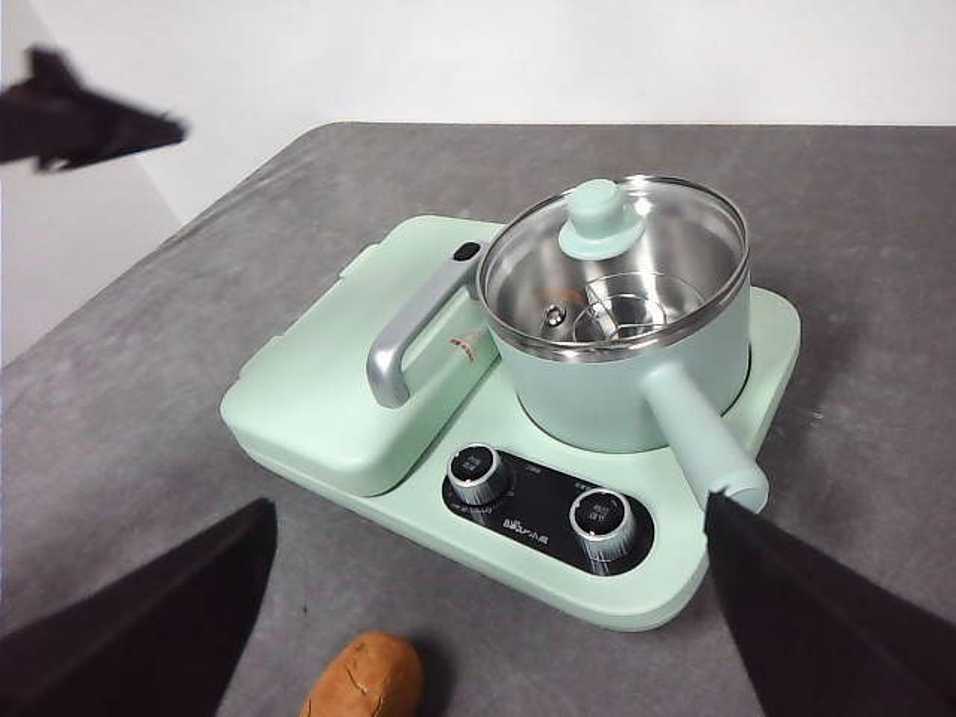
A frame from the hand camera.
Prompt: Sideways bump of the lid @ (613,268) with the gripper: leading edge is right or left, camera view? Return JSON.
Response: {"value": "right"}

Prompt: A stop to keep the knob @ (602,522) from being shoved away by the gripper should go on which side of the knob @ (602,522), right or left, in the camera's view? Return JSON.
Response: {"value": "right"}

